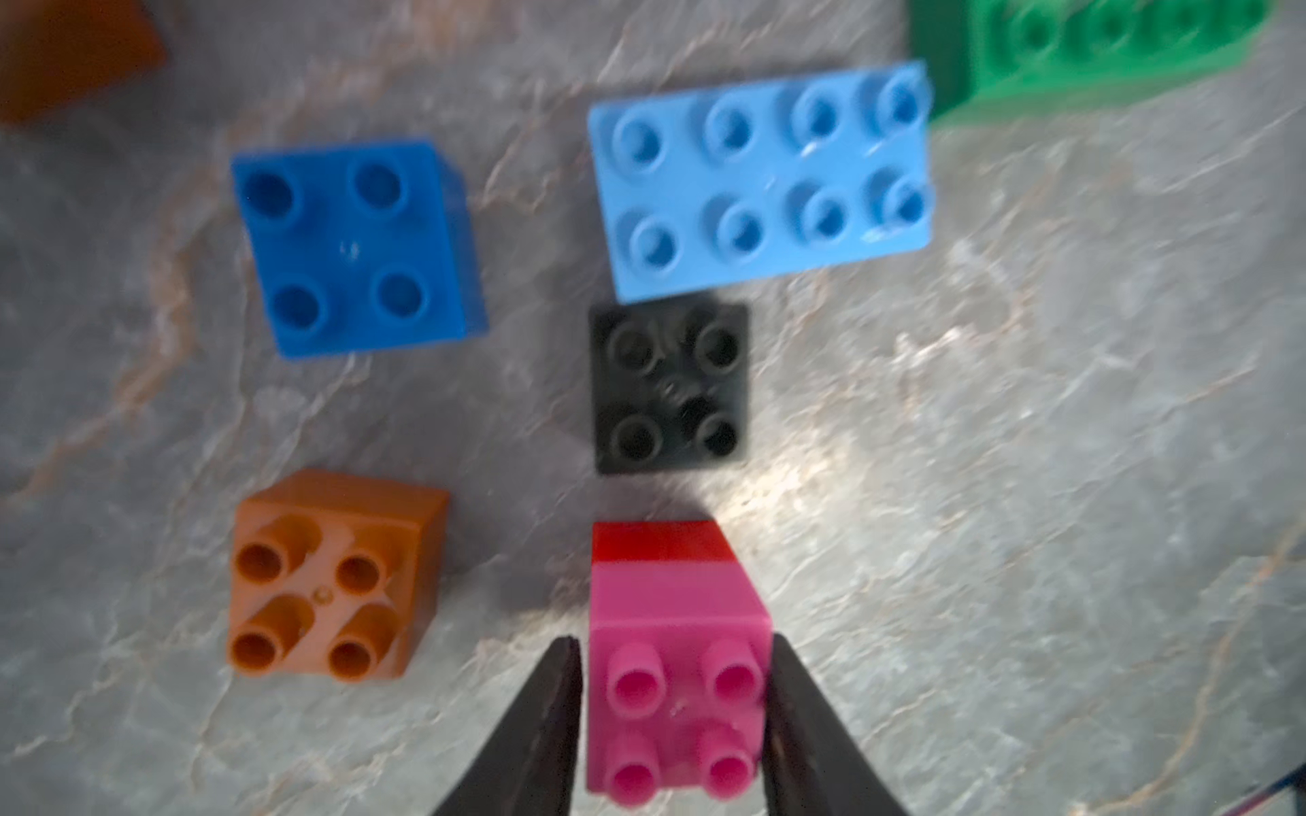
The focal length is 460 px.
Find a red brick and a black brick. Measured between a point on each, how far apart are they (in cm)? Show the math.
Red brick: at (657, 543), depth ≈ 10.5 cm
Black brick: at (672, 389), depth ≈ 9.0 cm
Gap across the image ≈ 3.3 cm
Depth gap = 10.5 - 9.0 = 1.5 cm
Total distance = √(gap across the image² + depth gap²) = √(3.3² + 1.5²) = 3.6 cm
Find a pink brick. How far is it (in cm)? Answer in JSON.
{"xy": [678, 678], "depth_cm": 7.9}
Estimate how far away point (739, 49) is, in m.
0.10
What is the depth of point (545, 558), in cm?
11.3
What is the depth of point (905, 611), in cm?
13.1
